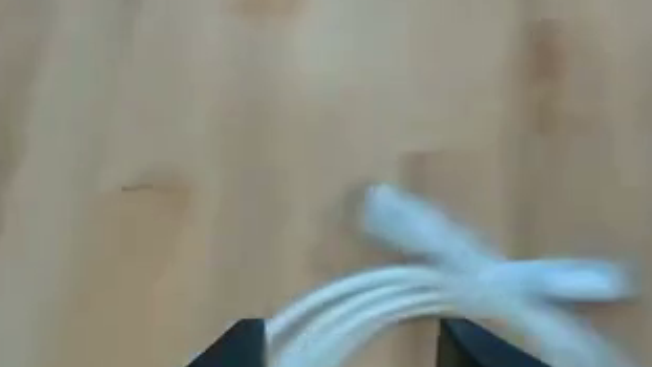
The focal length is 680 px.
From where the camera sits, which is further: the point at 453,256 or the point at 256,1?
the point at 256,1

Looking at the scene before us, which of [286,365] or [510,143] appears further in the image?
[510,143]

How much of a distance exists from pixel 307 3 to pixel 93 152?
0.402 feet

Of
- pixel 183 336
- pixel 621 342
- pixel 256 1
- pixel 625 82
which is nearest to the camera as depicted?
pixel 621 342

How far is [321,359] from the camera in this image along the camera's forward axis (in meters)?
0.24

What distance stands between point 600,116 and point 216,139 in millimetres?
160

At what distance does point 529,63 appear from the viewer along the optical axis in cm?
29.8

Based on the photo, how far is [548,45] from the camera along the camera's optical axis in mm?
301

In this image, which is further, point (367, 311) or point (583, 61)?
point (583, 61)

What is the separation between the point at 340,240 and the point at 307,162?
0.129 feet

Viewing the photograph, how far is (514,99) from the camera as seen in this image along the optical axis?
29.0 cm

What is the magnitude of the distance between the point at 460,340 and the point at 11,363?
0.22 meters

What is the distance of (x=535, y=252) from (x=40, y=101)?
0.24 metres

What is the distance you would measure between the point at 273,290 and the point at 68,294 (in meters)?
0.09

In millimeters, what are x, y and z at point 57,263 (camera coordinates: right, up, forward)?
(-114, -34, 284)

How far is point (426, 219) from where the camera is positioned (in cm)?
24.9

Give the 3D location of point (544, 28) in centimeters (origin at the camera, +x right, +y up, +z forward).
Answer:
(9.4, 6.7, 30.6)

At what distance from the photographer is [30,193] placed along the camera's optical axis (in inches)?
11.93

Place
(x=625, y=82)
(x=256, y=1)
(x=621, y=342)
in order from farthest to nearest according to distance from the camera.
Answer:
(x=256, y=1)
(x=625, y=82)
(x=621, y=342)

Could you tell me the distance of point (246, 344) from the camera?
94 mm

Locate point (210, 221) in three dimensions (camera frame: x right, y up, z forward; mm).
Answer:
(-48, -16, 283)

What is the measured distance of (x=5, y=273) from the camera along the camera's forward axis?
0.28 m

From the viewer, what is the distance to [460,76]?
0.984 ft
